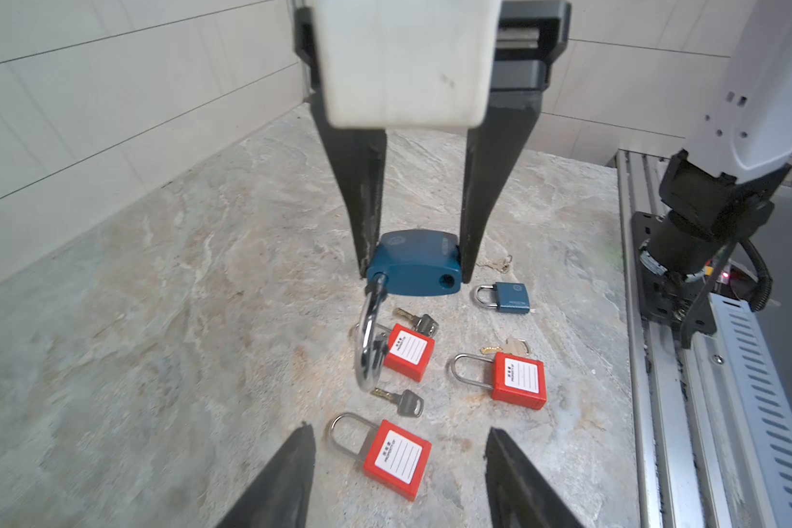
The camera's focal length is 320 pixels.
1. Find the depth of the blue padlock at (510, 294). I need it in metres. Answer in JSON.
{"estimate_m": 0.384}
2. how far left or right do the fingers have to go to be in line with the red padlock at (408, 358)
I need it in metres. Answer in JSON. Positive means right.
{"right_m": 0.014}
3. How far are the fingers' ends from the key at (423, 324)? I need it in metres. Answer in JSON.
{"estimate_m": 0.275}
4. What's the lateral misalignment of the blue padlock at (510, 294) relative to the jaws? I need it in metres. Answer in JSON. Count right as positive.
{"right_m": 0.140}
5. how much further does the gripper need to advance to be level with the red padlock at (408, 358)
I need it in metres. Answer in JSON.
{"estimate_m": 0.182}
